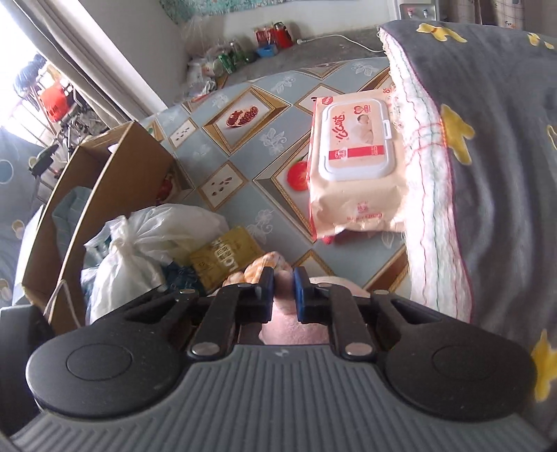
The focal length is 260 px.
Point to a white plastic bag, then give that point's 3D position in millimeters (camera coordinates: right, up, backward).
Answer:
(139, 250), at (-164, -43, -266)

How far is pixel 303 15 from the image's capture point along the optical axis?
134.9cm

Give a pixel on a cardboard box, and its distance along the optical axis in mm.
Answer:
[104,181], 340 mm

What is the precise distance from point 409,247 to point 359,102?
0.189m

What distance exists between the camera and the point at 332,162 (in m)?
0.268

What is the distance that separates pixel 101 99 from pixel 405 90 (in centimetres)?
185.7

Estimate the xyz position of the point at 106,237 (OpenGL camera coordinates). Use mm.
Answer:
(-238, -33, -292)

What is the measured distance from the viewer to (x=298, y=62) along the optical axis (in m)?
1.368

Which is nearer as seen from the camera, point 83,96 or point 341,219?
point 341,219

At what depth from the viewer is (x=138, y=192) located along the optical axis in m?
0.405

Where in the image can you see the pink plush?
[296,330]

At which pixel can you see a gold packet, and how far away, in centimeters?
(226, 257), 28.1 centimeters

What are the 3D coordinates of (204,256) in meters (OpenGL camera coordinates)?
(-0.089, -0.049, -0.287)

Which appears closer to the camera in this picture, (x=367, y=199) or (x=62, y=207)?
(x=367, y=199)

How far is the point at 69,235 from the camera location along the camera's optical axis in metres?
0.449

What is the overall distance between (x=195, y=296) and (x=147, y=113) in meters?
1.919

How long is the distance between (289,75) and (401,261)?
410 mm

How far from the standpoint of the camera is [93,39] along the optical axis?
984mm

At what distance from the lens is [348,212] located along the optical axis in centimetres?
25.9

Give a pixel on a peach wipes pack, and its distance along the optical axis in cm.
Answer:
(355, 167), 25.4 cm

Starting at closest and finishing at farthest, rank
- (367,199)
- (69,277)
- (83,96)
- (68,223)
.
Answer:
1. (367,199)
2. (69,277)
3. (68,223)
4. (83,96)

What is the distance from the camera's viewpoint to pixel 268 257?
25.4 cm
